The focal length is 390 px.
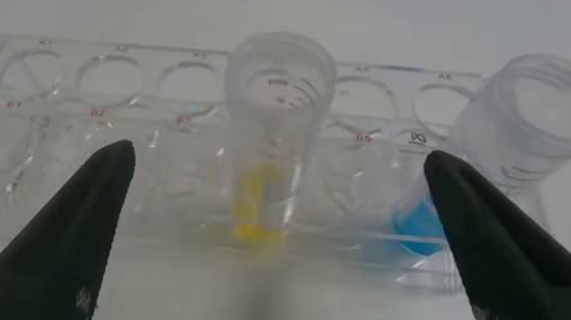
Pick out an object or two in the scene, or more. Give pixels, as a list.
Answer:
- clear rack [213,146]

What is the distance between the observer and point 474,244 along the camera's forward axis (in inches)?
3.74

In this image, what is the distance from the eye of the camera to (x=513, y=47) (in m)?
0.300

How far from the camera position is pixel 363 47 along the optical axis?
290 millimetres

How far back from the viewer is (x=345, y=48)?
0.945 ft

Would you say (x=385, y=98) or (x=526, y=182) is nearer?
(x=526, y=182)

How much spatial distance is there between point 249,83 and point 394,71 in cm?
18.8

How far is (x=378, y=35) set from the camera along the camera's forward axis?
296 mm

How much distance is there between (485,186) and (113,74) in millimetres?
231

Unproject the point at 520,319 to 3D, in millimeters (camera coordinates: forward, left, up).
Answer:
(79, -45, -31)

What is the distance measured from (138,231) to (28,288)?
140mm

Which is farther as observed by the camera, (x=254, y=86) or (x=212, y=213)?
(x=212, y=213)

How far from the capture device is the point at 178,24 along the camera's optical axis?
0.933 ft

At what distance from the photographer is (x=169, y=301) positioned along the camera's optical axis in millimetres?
186

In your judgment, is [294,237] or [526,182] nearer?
[526,182]

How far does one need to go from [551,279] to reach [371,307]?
12.6 centimetres

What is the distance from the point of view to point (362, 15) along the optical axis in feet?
1.006

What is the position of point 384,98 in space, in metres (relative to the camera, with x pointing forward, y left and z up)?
(0.268, -0.064, 0.040)
